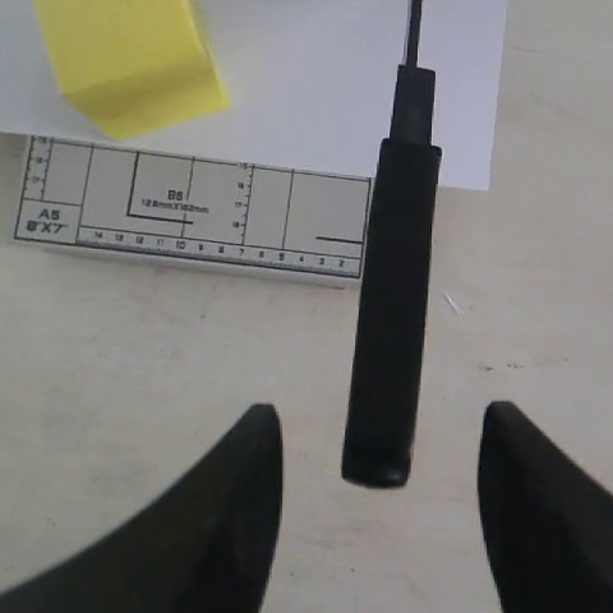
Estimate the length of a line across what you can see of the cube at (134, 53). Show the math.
Actual size: about 6.2 cm
Endpoints: (55, 77), (202, 33)
Size in pixels = sqrt((202 - 55)^2 + (77 - 33)^2) = 153 px
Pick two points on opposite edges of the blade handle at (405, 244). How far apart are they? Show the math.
Actual size: about 2.0 cm
Endpoints: (365, 240), (430, 247)
Size in pixels = sqrt((430 - 365)^2 + (247 - 240)^2) = 65 px
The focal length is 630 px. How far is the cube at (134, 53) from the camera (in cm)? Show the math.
Depth = focal length * actual size / size in pixels = 630 * 6.2 / 153 = 25.5 cm
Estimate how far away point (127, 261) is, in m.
0.350
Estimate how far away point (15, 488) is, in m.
0.335
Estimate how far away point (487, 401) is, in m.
0.343
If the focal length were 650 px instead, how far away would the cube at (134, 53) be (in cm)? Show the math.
Depth = focal length * actual size / size in pixels = 650 * 6.2 / 153 = 26.3 cm
